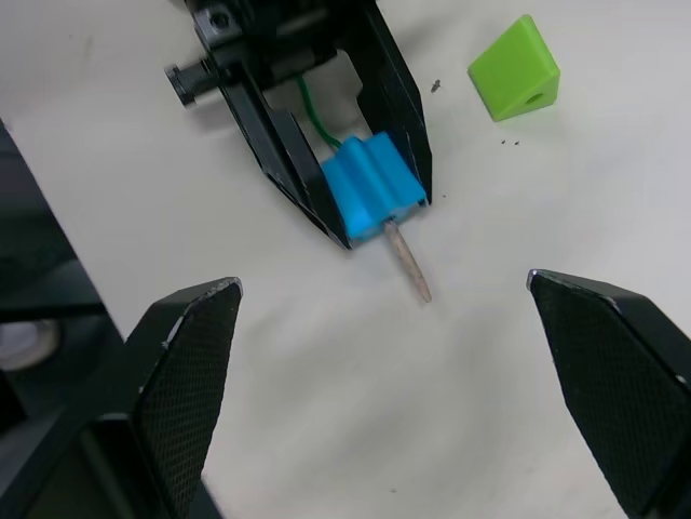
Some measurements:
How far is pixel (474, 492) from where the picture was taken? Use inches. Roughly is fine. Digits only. 5
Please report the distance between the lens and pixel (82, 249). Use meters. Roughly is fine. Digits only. 0.16
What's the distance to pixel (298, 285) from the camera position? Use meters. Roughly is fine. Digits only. 0.16
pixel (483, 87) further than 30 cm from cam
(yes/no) no
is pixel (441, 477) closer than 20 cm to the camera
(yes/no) yes
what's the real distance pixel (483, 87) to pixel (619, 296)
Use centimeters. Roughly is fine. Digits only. 14
